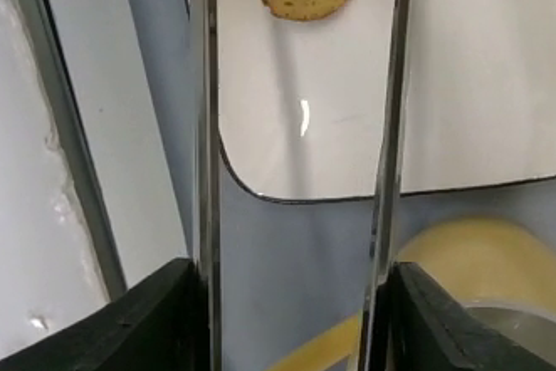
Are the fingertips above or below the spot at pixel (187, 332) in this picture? The fingertips appear above the spot at pixel (187, 332) in the picture.
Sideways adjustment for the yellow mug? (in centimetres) 5.6 centimeters right.
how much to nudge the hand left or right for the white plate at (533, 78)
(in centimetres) Around 7.8 centimeters right.
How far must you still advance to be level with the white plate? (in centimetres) About 9.2 centimeters along the axis.
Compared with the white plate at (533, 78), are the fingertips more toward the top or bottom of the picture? The fingertips are nearer the bottom of the picture than the white plate at (533, 78).
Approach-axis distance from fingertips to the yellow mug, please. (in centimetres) Around 2.9 centimeters to go.
